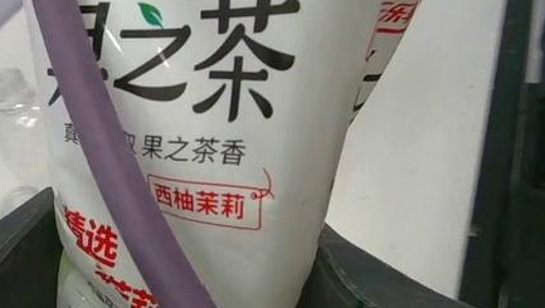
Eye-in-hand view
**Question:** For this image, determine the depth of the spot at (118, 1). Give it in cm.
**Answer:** About 8.5 cm

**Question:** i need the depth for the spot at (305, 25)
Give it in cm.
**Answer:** About 8.2 cm

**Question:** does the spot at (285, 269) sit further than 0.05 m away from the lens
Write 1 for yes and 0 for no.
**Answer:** 1

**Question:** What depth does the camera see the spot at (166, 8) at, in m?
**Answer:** About 0.084 m

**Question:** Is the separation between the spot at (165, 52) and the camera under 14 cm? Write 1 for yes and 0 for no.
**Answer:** 1

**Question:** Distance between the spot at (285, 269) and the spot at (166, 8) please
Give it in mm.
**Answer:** About 48 mm

